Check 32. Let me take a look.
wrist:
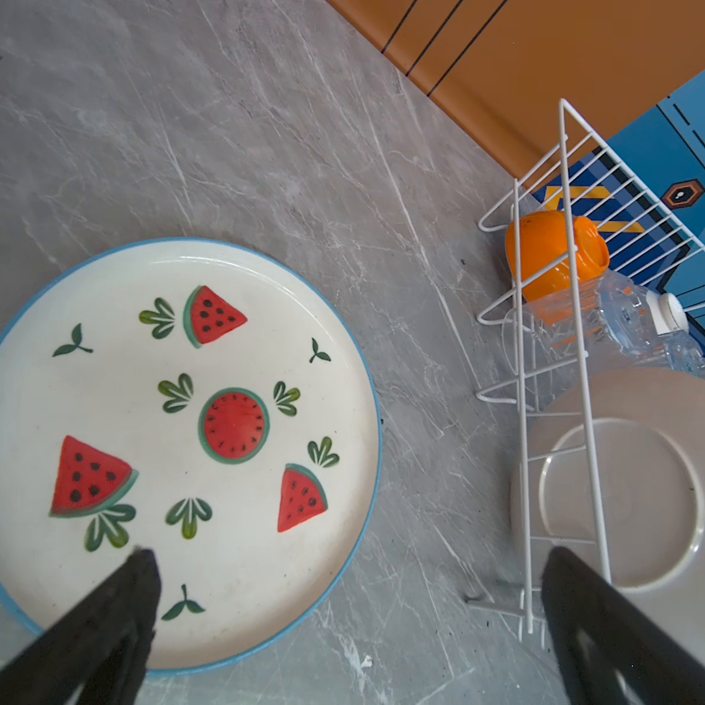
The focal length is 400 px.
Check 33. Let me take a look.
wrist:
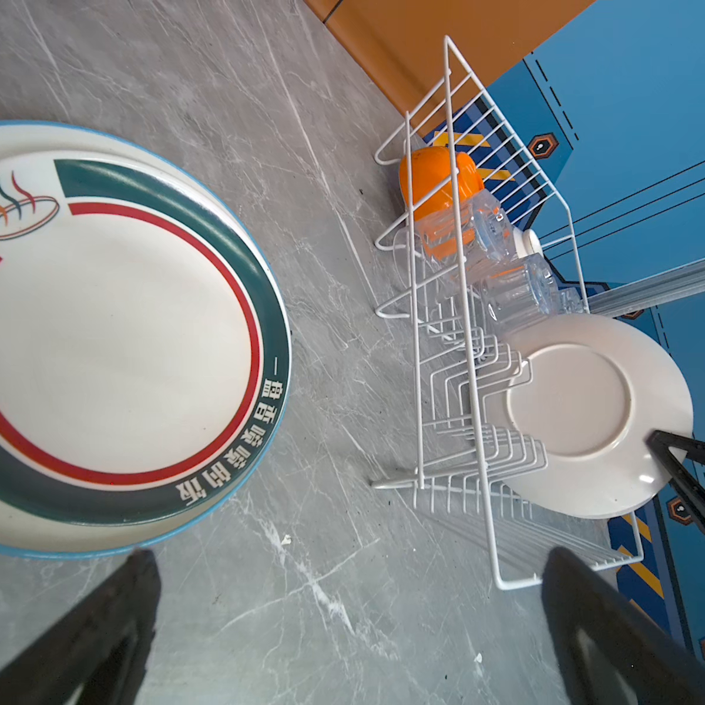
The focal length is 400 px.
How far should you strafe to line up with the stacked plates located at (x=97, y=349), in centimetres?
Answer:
13.2 centimetres left
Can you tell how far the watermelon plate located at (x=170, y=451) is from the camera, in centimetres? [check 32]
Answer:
20.6 centimetres
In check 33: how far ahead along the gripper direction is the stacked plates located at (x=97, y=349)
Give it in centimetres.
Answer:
12.4 centimetres
